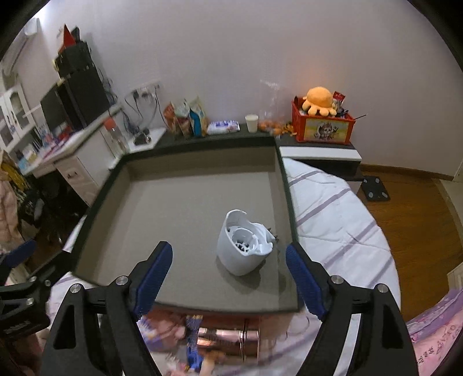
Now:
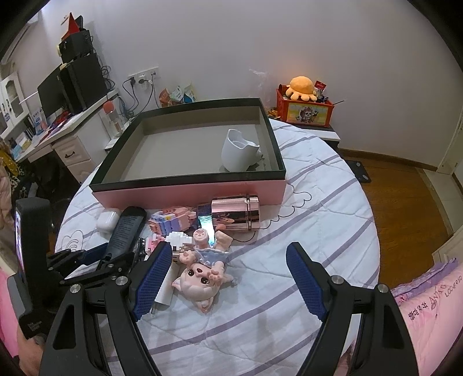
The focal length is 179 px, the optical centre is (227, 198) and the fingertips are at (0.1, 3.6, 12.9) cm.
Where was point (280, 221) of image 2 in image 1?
[288, 341]
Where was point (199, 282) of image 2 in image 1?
out of view
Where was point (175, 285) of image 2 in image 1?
out of view
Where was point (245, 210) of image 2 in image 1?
[240, 341]
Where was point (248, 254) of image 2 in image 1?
[243, 374]
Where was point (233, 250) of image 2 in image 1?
[223, 372]
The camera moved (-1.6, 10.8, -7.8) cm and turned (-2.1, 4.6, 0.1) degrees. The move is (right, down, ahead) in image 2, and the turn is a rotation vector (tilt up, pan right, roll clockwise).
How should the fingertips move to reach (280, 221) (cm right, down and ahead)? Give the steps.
Same point in image 1: (288, 341)
Lens distortion: too large to triangulate
Depth by eye: about 21.7 cm
Right of the camera: about 6.6 cm
Down from the camera: about 3.0 cm
Offset = (right, down, depth) - fingertips = (6.6, 3.0, 21.7) - (0.1, 3.6, 12.9) = (6.5, -0.6, 8.8) cm
Is that point where the fingertips would close? no
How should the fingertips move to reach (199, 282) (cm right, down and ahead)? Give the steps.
Same point in image 1: out of view, so can't triangulate
Depth by eye: about 15.2 cm
Right of the camera: about -2.7 cm
Down from the camera: about 7.9 cm
Offset = (right, down, depth) - fingertips = (-2.7, 7.9, 15.2) - (0.1, 3.6, 12.9) = (-2.8, 4.3, 2.3) cm
Is that point where the fingertips would close? no
